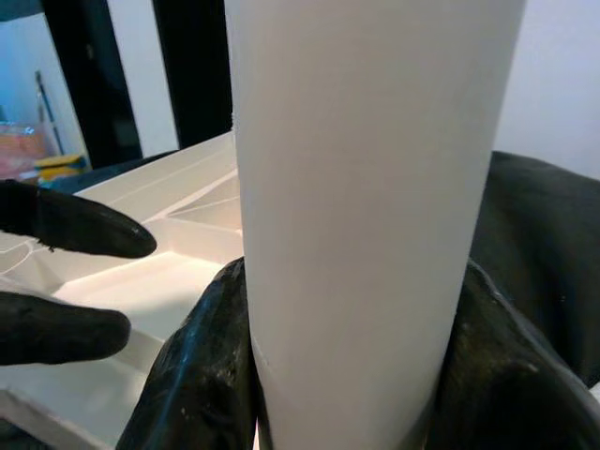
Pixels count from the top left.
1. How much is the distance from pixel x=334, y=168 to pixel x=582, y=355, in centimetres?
Looks like 22.4 cm.
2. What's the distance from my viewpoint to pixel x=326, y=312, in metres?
It's roughly 0.054 m from the lens.
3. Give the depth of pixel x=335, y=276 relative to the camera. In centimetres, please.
About 5.3 cm.
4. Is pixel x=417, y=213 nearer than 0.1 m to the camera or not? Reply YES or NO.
YES
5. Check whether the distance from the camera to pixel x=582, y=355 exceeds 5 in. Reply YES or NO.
YES
